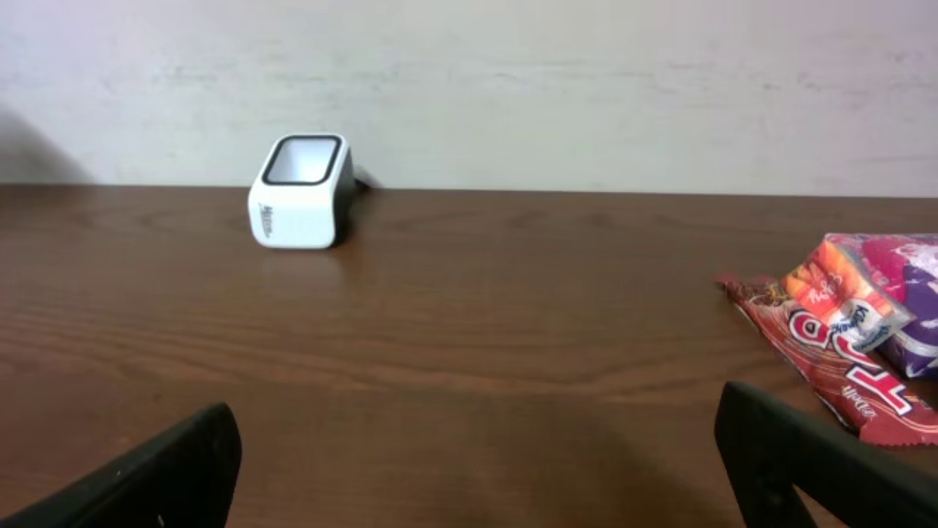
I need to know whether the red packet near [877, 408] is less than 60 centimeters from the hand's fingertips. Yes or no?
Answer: Yes.
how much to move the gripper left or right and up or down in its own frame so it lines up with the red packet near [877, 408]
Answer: 24.1 centimeters right / 12.2 centimeters down.
